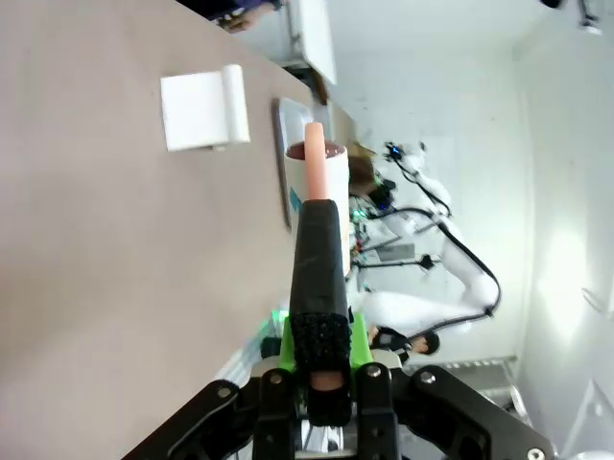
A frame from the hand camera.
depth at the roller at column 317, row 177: 19.1 centimetres
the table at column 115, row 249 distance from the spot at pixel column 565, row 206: 364.9 centimetres
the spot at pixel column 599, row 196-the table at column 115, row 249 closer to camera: The table at column 115, row 249
